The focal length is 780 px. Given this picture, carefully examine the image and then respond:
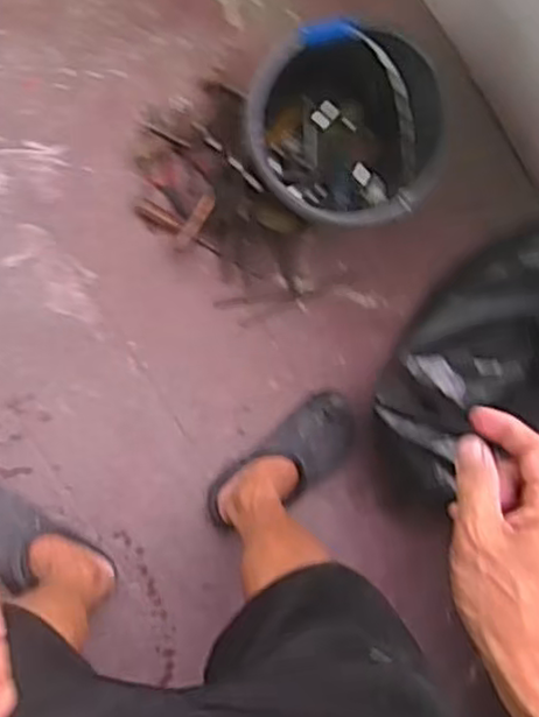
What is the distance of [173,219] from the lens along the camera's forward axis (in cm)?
119.8

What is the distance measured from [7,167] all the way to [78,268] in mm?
191

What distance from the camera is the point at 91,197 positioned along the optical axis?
1179mm

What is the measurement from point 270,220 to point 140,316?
0.26m

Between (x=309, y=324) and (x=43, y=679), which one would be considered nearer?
(x=43, y=679)

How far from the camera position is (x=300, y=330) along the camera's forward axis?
125.7cm

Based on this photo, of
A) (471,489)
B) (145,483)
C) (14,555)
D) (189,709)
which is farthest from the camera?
(145,483)

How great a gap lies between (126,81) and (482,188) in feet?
2.00

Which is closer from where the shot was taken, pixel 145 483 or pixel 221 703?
pixel 221 703

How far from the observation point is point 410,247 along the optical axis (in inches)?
51.63

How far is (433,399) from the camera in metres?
1.05

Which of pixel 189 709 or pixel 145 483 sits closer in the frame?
pixel 189 709

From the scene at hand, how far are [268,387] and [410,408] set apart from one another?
26.7 cm

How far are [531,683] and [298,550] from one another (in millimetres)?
515

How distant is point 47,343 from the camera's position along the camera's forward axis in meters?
1.19

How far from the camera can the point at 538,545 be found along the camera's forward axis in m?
0.46

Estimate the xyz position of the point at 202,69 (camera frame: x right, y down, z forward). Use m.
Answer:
(-0.106, -0.460, 1.188)

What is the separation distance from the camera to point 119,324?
1212mm

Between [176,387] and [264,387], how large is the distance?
5.53 inches

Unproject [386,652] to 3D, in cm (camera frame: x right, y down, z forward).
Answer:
(9.8, 24.9, 70.0)

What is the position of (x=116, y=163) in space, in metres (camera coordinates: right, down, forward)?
(-0.241, -0.308, 1.180)

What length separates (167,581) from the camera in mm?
1260

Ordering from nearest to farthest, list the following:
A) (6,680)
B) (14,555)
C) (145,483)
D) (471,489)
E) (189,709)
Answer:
(6,680)
(471,489)
(189,709)
(14,555)
(145,483)
